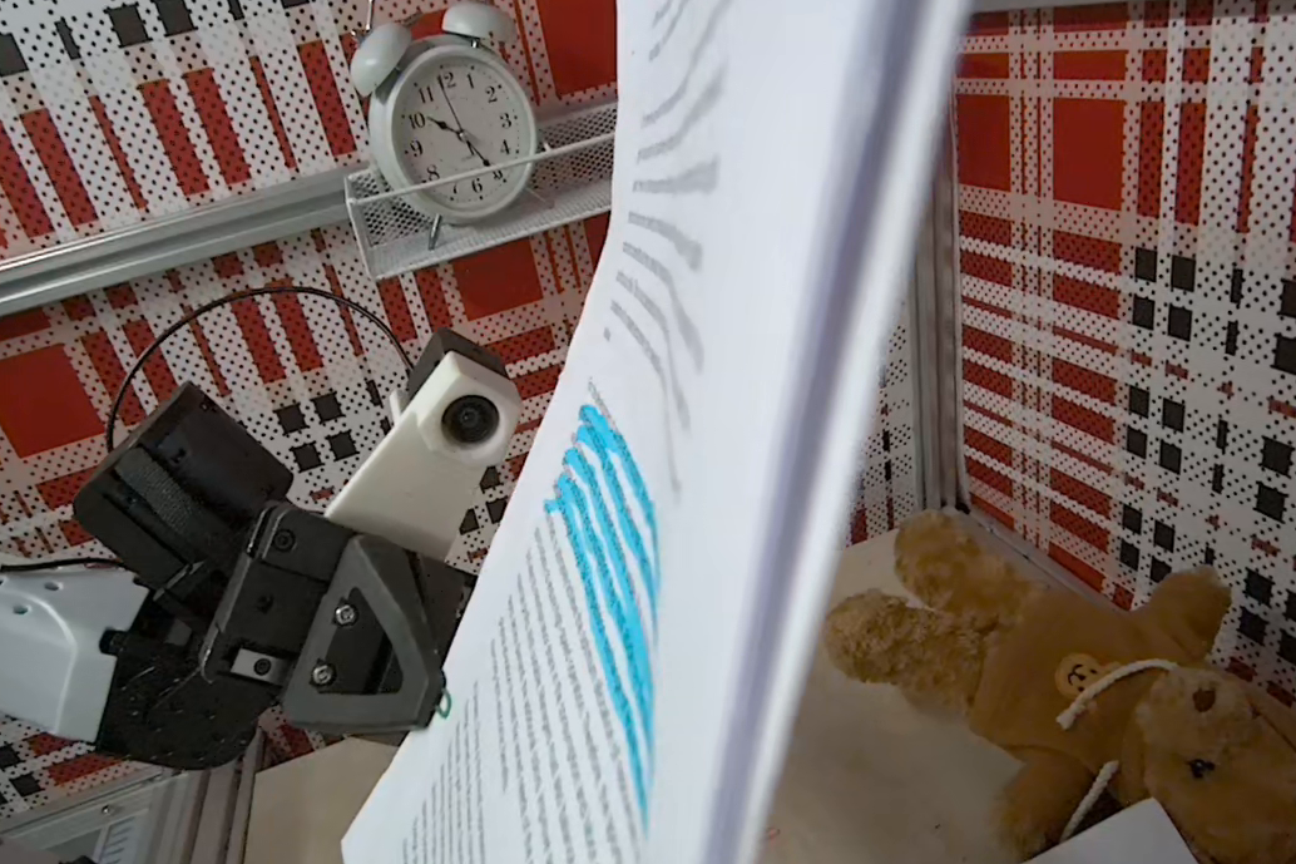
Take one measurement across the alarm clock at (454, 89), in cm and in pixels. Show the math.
Actual size ≈ 10.1 cm
Edge pixels: (368, 110), (515, 76)
Size in pixels = √((515 − 368)² + (110 − 76)²) = 151 px
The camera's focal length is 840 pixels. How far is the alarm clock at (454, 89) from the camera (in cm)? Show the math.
Depth = focal length × actual size / size in pixels = 840 × 10.1 / 151 = 56.2 cm
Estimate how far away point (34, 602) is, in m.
0.353
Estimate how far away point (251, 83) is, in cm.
60.7
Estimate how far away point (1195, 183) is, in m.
0.545
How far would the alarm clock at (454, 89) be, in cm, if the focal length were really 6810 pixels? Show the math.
Depth = focal length × actual size / size in pixels = 6810 × 10.1 / 151 = 455.5 cm
